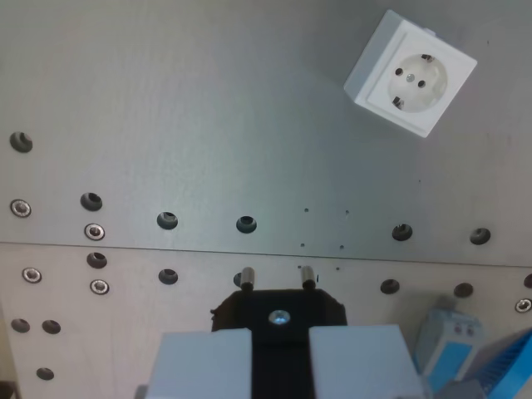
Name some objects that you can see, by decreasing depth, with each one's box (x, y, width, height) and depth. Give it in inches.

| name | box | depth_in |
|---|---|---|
| blue and gray box | [414, 309, 71, 84] | 18.1 |
| white power socket | [344, 10, 133, 127] | 14.0 |

